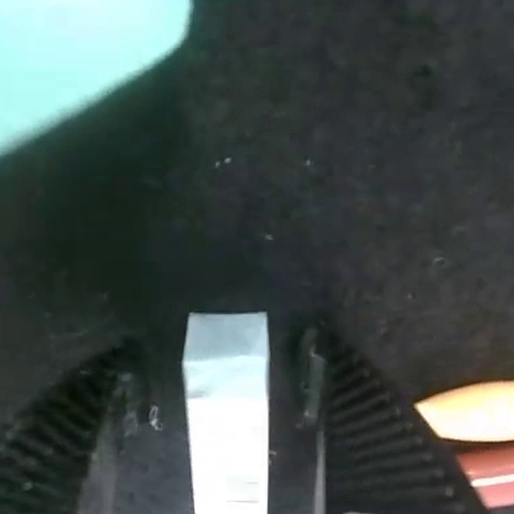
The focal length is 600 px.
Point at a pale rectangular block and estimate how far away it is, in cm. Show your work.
Position in the image: (227, 454)
Edge pixels: (189, 438), (268, 438)
Size in the image = 268 - 189 = 79 px
Actual size ≈ 1.5 cm
Depth = focal length · actual size / size in the image = 600 · 1.5 / 79 = 11.4 cm
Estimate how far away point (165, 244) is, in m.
0.12
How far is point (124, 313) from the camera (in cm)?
12.4
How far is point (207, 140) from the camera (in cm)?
10.3
